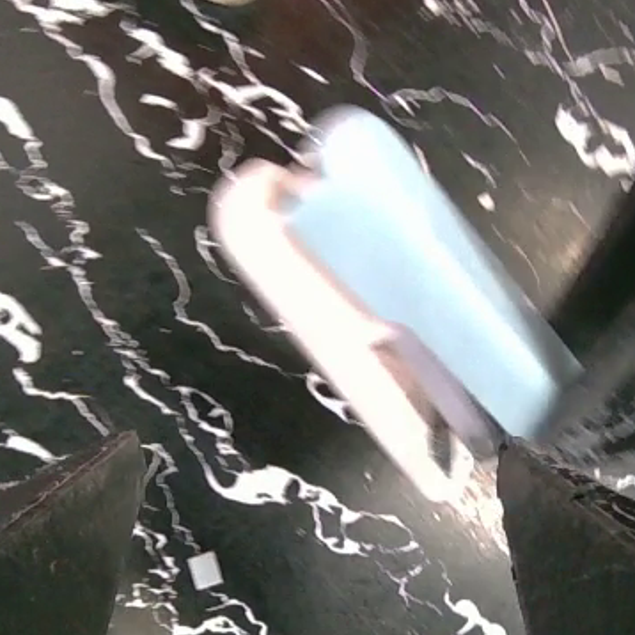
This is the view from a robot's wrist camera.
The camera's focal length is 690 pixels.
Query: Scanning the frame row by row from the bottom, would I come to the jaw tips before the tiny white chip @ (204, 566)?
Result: No
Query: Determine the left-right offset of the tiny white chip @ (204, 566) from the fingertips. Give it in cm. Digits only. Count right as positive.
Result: -4.5
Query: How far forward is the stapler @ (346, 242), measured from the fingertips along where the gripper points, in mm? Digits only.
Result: 27
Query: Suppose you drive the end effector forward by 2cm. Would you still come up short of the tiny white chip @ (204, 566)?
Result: Yes
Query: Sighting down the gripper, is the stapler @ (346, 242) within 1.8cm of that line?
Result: No
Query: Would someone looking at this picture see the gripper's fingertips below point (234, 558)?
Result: No
